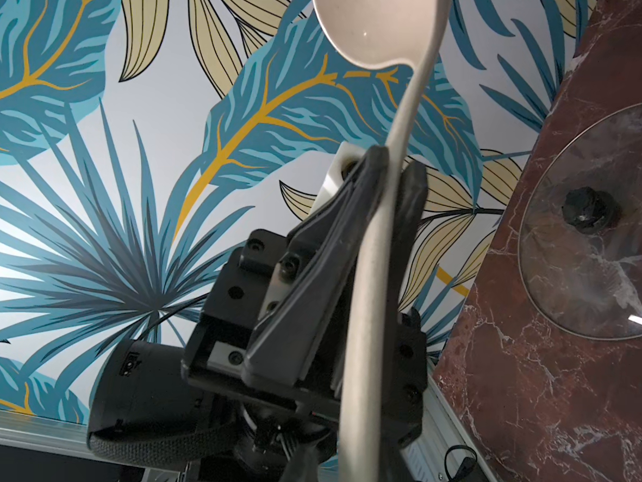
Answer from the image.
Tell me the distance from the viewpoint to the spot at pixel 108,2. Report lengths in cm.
Its depth is about 46.1 centimeters.
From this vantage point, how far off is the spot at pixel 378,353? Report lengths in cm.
I'd say 8.6 centimeters.
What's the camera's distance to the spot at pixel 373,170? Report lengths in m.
I'd say 0.105 meters.
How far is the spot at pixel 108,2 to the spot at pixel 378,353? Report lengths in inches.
Approximately 21.6 inches.
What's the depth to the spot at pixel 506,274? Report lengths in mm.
Estimated at 513 millimeters.
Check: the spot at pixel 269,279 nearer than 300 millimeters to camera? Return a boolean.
true
